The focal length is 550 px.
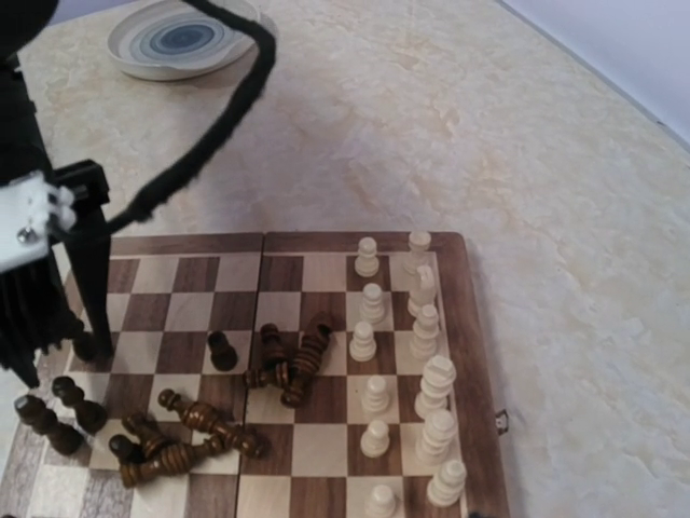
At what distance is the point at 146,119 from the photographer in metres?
0.535

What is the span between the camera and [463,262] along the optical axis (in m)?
0.375

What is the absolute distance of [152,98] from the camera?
559mm

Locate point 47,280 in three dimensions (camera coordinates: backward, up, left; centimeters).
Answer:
(-17.0, -0.7, 9.7)

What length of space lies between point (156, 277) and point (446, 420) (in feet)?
0.733

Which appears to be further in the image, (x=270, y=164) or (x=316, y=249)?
(x=270, y=164)

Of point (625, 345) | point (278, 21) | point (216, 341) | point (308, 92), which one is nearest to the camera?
point (216, 341)

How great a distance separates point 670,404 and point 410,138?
0.312 m

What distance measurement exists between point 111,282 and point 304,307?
0.458 ft

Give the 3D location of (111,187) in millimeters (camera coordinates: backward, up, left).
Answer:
(-471, 65, 205)

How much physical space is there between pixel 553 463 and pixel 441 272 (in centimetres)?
14.3

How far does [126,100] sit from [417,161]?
0.320 metres

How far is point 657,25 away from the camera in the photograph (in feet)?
1.691

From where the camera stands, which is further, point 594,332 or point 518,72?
point 518,72

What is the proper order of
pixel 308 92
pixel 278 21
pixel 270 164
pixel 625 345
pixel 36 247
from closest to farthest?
pixel 36 247 → pixel 625 345 → pixel 270 164 → pixel 308 92 → pixel 278 21

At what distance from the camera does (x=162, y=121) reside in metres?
0.531

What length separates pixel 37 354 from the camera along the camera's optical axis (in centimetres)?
34.8

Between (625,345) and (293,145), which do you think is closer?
(625,345)

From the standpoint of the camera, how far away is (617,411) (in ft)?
1.069

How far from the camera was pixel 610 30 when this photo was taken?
0.578 metres

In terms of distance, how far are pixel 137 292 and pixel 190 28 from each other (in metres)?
0.420

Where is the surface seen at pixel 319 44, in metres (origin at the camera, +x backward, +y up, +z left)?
(-0.618, 0.250, 0.024)

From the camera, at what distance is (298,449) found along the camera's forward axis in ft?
0.961
